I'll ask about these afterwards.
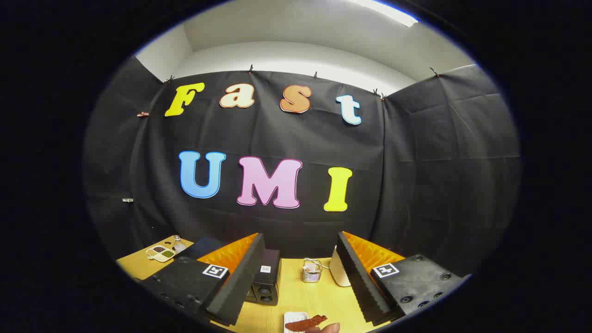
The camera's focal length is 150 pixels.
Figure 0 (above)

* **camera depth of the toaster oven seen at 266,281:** 291 mm.
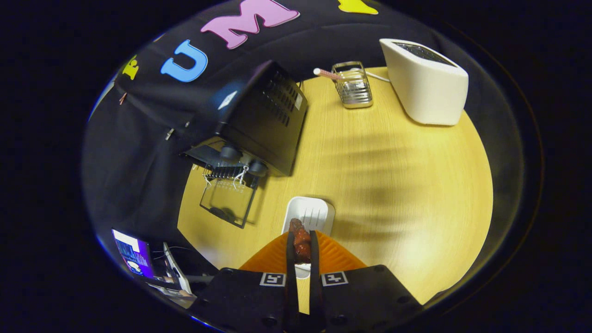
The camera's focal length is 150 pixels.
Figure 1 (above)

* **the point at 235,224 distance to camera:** 302 mm.
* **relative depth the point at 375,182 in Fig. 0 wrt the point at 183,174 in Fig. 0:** 223 mm.
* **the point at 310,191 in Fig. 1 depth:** 305 mm.
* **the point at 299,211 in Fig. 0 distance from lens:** 837 mm.
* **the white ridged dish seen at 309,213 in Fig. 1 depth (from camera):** 268 mm.
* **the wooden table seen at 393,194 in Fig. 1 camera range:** 221 mm.
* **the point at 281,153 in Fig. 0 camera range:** 851 mm.
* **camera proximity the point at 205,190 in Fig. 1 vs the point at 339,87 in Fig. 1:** The point at 339,87 in Fig. 1.
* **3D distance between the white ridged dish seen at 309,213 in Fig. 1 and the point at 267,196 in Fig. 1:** 127 mm.
